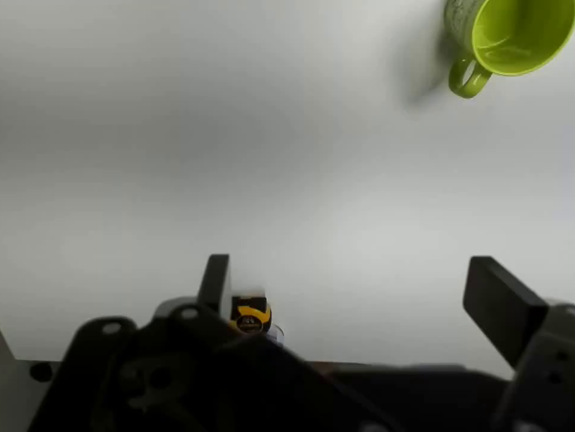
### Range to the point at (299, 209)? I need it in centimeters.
62.0 centimeters.

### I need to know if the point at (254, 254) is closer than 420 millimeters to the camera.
No.

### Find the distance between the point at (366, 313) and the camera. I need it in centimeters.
73.2 centimeters.

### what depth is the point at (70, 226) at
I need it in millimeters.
652 millimeters.

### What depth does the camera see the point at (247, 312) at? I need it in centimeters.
68.8 centimeters.

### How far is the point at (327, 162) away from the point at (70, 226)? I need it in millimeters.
397 millimeters.

